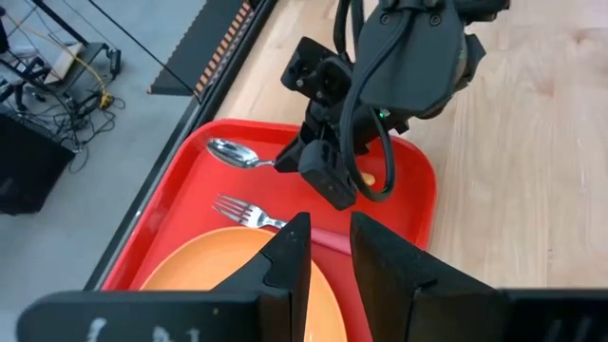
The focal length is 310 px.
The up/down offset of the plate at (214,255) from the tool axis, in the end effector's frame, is 15.5 cm down.
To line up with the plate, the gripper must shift left.
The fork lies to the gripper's left.
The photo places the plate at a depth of 35.6 cm.
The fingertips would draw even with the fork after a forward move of 25.4 cm.
